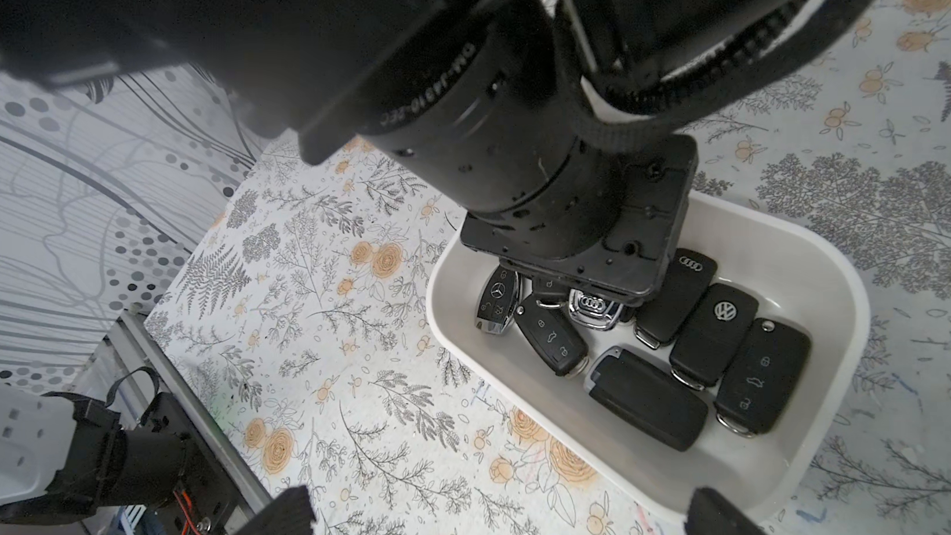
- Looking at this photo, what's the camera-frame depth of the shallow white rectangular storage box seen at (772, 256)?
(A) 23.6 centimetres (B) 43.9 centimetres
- (A) 23.6 centimetres
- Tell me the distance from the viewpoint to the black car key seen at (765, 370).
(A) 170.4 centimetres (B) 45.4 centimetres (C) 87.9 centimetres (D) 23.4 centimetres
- (D) 23.4 centimetres
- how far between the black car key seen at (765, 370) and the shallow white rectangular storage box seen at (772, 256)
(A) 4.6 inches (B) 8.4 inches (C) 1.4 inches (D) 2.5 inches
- (D) 2.5 inches
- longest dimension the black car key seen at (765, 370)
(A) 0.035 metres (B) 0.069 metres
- (B) 0.069 metres
